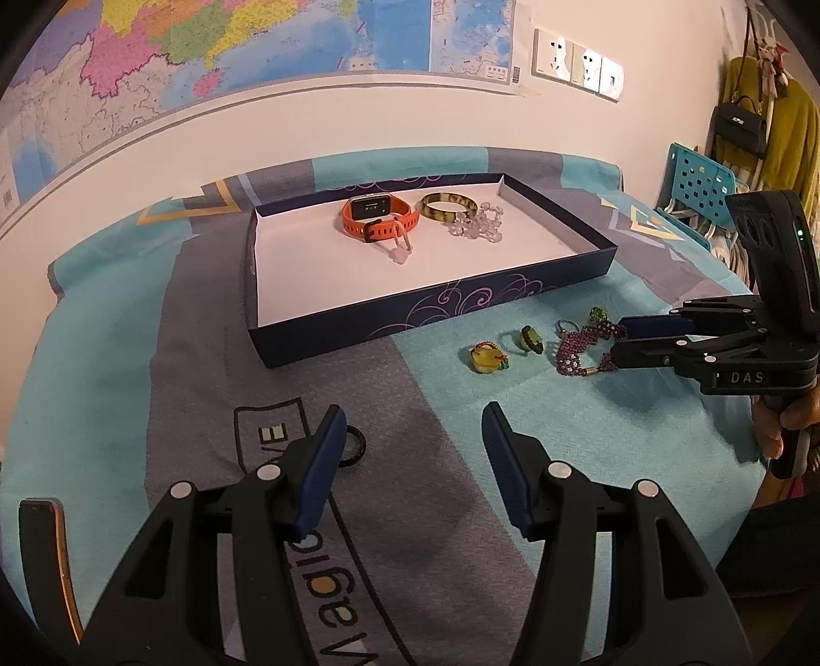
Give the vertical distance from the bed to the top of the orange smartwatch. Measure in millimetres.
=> ~21 mm.
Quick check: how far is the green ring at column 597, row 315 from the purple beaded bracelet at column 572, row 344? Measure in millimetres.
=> ~41 mm.
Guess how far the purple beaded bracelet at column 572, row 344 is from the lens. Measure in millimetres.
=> ~192 mm.
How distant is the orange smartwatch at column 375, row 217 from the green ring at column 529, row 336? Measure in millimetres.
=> ~200 mm.
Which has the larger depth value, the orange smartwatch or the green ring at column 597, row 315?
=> The orange smartwatch.
